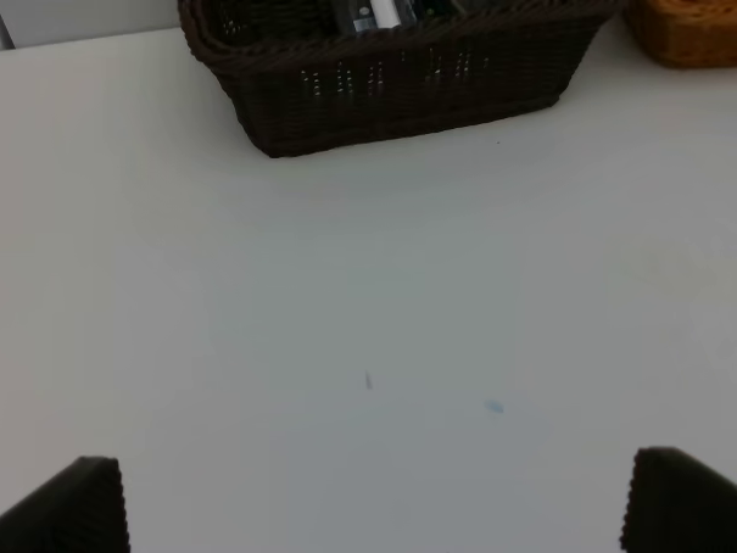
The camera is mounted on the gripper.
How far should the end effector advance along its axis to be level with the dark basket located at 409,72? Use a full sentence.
Along the tool axis, the dark basket located at 409,72 sits beyond the tool tip by 408 mm.

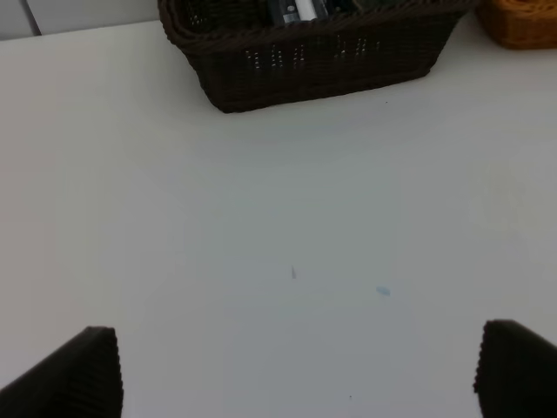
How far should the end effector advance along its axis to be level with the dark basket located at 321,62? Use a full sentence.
Along the tool axis, the dark basket located at 321,62 sits beyond the tool tip by 416 mm.

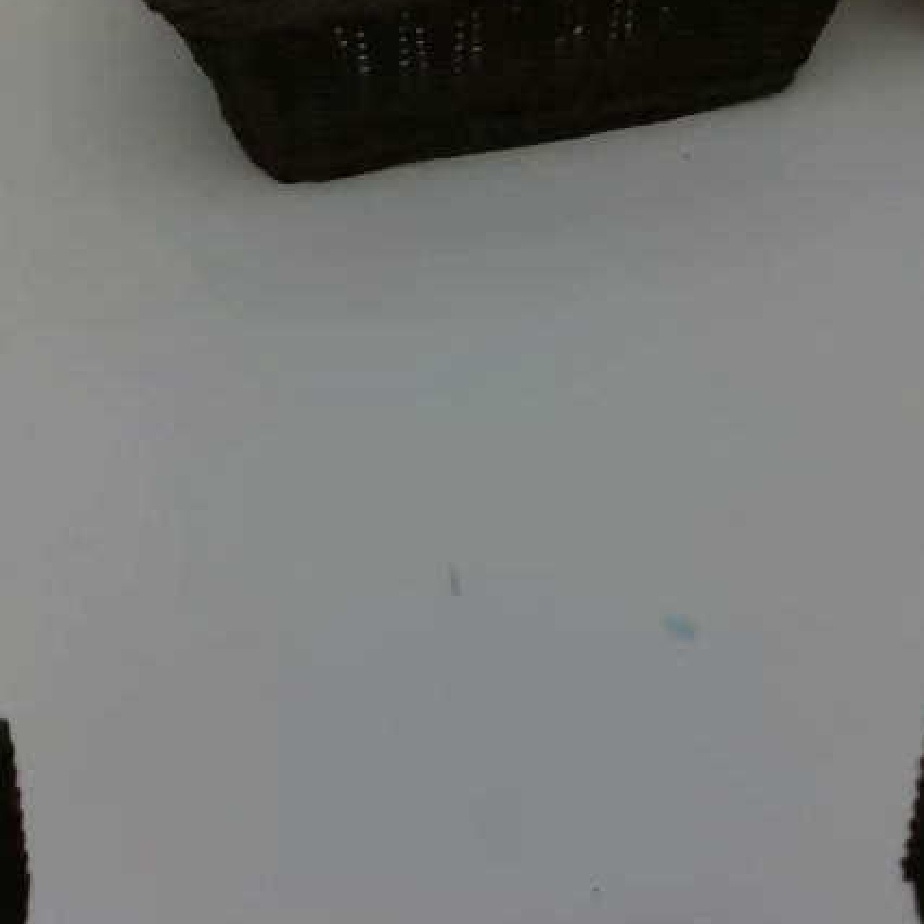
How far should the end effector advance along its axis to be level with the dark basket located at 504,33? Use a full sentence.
Along the tool axis, the dark basket located at 504,33 sits beyond the tool tip by 406 mm.

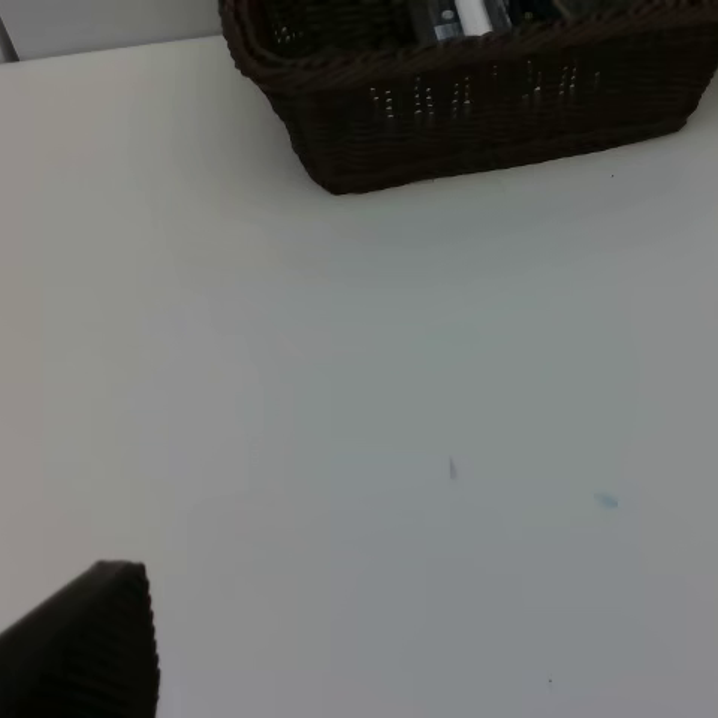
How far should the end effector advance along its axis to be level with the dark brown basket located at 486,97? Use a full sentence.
Along the tool axis, the dark brown basket located at 486,97 sits beyond the tool tip by 410 mm.

